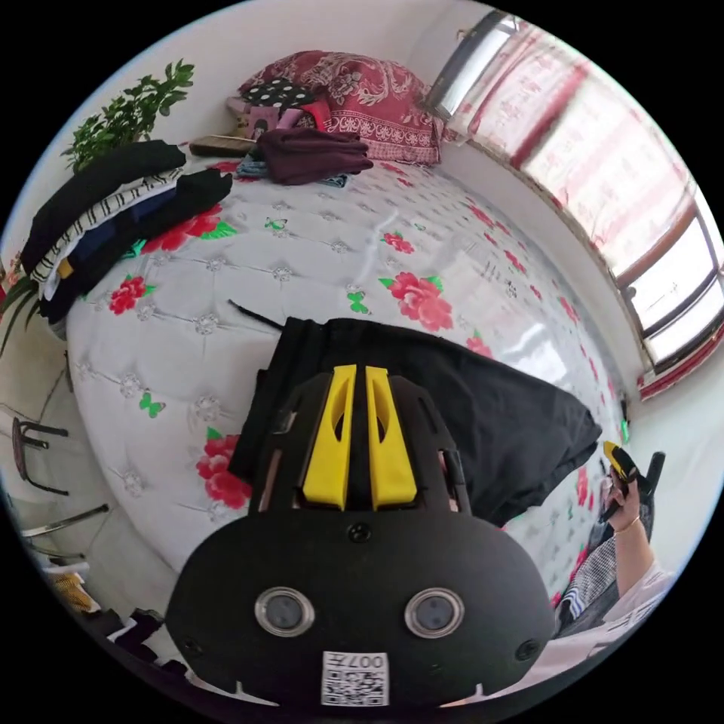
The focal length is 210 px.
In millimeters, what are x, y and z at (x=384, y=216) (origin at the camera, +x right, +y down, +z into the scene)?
(51, -401, 483)

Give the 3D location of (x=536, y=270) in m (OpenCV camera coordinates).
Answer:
(0.938, -0.528, 0.858)

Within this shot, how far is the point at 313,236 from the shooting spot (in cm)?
36.1

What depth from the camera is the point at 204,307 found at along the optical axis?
0.238 meters

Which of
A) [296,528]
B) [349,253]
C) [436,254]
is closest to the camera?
[296,528]

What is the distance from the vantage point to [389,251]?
0.417m

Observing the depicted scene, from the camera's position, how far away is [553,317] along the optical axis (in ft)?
2.220

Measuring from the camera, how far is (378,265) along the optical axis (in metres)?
0.383

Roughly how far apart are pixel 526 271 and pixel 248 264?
110.2cm

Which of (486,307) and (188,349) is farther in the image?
(486,307)

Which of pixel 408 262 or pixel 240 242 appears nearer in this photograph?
pixel 240 242

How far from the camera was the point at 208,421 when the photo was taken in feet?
0.629

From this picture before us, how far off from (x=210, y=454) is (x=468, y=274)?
2.132 feet

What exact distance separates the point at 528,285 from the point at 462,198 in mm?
667

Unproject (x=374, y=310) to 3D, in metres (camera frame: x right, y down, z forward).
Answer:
(0.015, -0.091, 0.332)

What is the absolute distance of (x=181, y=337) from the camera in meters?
0.212

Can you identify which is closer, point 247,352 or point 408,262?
point 247,352

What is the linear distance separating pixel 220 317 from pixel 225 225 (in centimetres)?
22.9

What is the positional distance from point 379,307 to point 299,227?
0.241 metres

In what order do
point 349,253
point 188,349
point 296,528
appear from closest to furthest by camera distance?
point 296,528 < point 188,349 < point 349,253

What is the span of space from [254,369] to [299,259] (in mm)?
207

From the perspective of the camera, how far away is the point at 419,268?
0.427 meters

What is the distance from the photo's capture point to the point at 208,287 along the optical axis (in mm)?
250
